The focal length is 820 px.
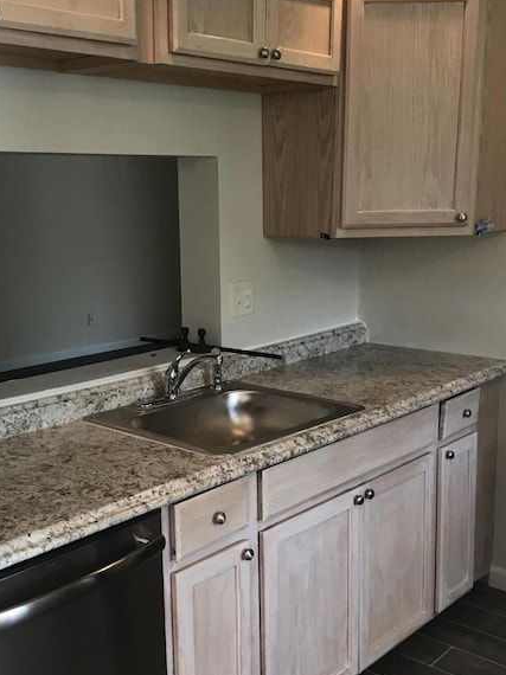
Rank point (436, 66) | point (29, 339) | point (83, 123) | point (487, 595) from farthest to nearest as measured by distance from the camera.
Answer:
point (29, 339), point (487, 595), point (436, 66), point (83, 123)

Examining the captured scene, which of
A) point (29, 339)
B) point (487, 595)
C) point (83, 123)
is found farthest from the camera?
point (29, 339)

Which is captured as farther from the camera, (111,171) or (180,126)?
(111,171)

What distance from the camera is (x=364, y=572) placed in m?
2.35

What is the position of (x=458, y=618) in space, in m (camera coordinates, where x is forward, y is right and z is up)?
(2.90, 0.72, -1.00)

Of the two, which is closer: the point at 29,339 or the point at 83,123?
the point at 83,123

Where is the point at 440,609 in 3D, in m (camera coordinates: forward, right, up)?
(2.74, 0.62, -0.91)

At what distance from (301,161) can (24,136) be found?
990 millimetres

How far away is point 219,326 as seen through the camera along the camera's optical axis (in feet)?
8.86

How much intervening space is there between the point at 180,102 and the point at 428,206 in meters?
0.85

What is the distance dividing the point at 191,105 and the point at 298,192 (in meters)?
0.46

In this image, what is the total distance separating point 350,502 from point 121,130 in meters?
1.21

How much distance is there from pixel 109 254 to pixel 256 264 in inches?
90.8

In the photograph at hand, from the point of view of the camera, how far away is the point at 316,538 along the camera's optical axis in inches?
84.6

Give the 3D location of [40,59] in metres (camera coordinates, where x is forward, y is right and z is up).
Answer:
(2.02, -0.52, 0.68)

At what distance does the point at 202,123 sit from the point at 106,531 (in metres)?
1.42

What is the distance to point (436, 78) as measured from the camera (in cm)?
261

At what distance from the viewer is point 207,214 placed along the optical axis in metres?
2.67

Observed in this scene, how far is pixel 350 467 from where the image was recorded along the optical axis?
223cm

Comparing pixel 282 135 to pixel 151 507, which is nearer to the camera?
pixel 151 507

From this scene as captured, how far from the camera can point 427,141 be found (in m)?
2.64

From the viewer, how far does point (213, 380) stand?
256 cm

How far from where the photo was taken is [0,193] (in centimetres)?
465
